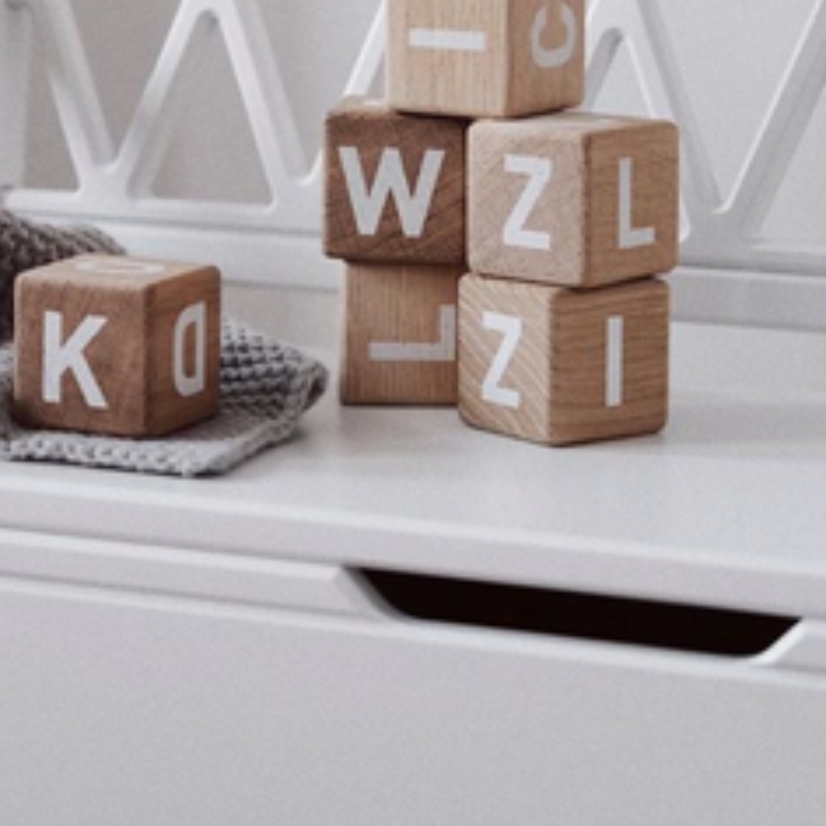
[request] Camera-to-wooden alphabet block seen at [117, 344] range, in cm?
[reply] 110.3
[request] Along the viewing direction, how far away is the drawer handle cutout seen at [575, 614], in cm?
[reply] 110.9
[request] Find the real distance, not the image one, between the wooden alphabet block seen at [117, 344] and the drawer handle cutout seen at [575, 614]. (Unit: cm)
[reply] 15.3
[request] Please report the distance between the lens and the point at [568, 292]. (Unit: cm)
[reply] 111.7
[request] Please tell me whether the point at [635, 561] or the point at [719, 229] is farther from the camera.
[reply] point at [719, 229]
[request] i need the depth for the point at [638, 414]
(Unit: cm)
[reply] 114.1
